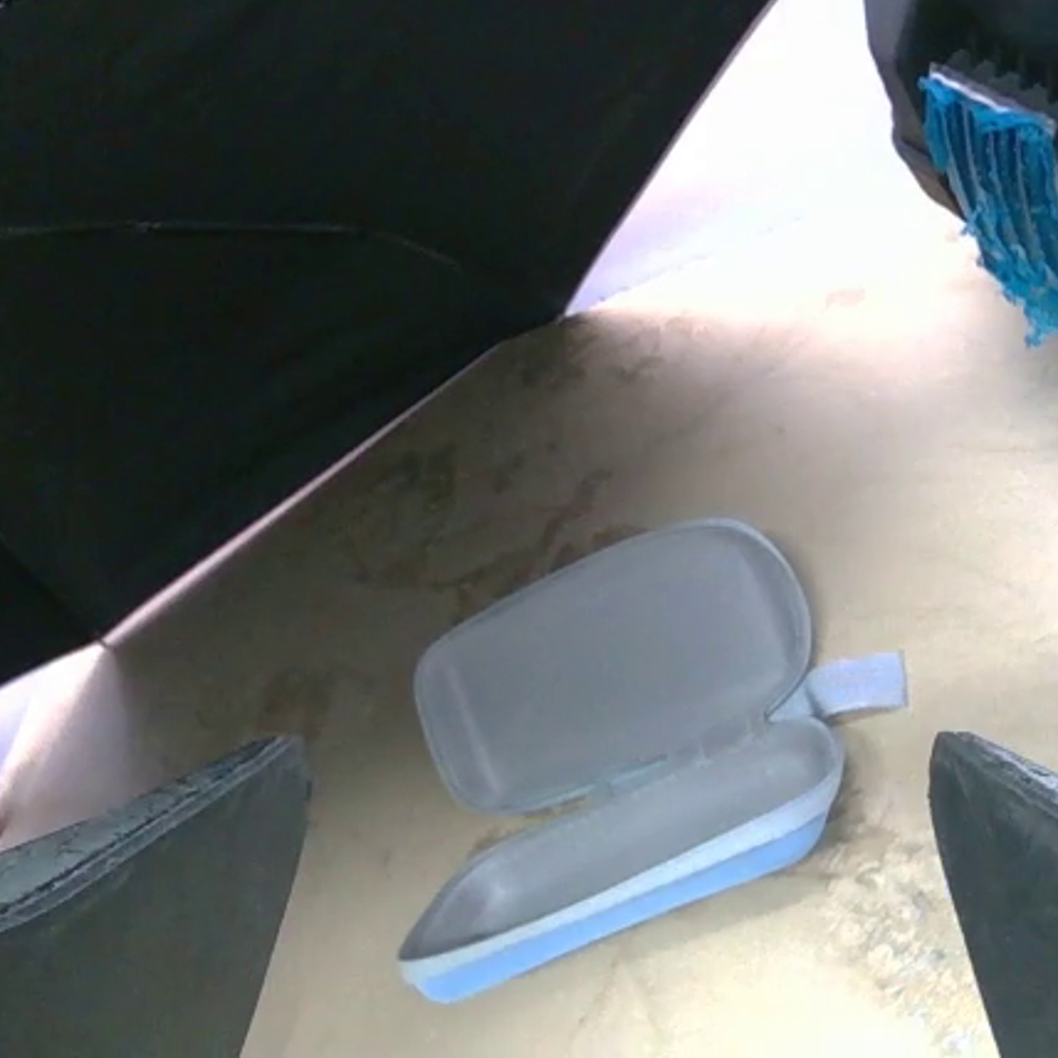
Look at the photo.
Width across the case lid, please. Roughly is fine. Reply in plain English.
It measures about 90 mm.
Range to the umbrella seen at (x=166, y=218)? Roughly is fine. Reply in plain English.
Approximately 521 mm.
